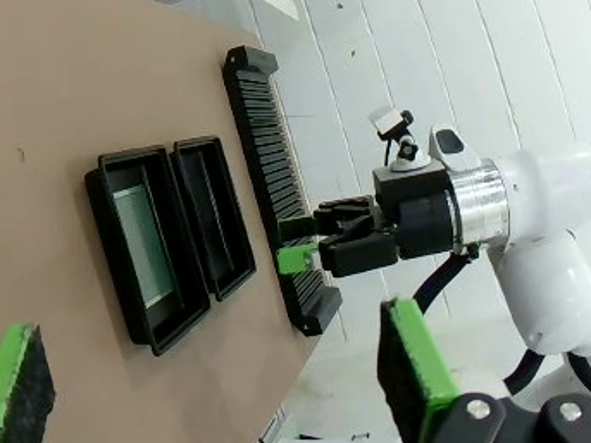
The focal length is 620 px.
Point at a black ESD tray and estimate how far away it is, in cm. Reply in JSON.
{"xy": [154, 219], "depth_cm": 65.6}
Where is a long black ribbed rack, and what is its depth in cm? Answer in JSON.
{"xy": [311, 300], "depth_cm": 100.3}
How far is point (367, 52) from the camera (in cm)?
205.0
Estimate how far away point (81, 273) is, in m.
0.52
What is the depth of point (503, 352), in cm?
190.3
